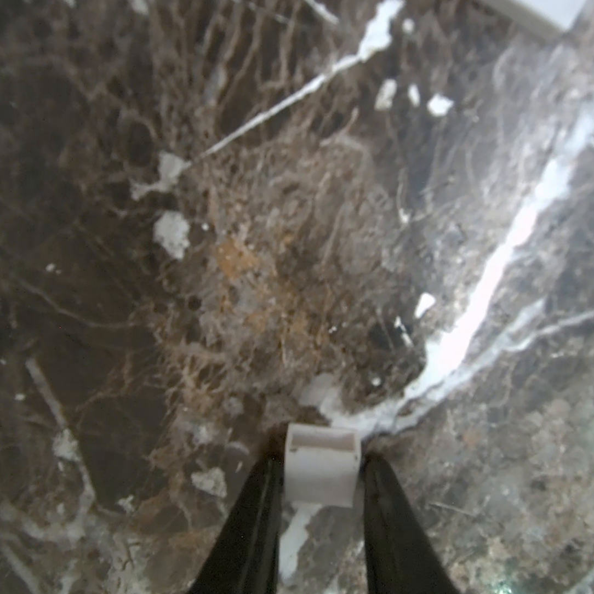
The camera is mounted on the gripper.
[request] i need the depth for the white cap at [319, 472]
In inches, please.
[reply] Estimated at 3.7 inches.
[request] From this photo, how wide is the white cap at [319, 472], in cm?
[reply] Best guess: 1.9 centimetres.
